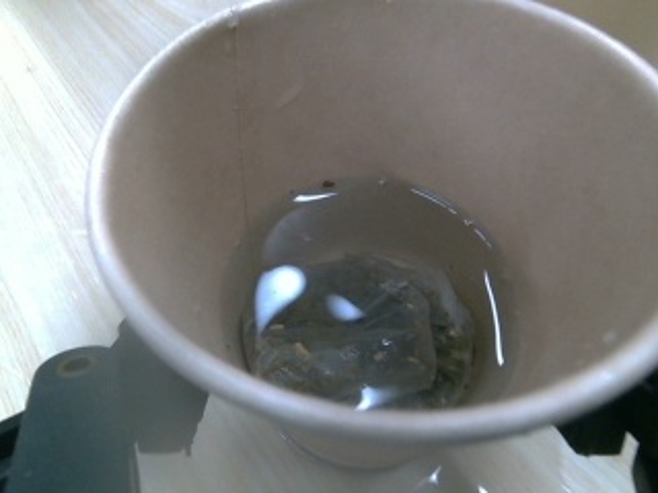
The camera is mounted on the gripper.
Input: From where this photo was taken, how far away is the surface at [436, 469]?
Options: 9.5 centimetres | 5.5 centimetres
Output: 9.5 centimetres
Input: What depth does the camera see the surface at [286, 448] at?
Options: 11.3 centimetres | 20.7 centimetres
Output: 11.3 centimetres
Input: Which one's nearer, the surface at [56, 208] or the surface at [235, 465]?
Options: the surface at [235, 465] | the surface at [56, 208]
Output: the surface at [235, 465]
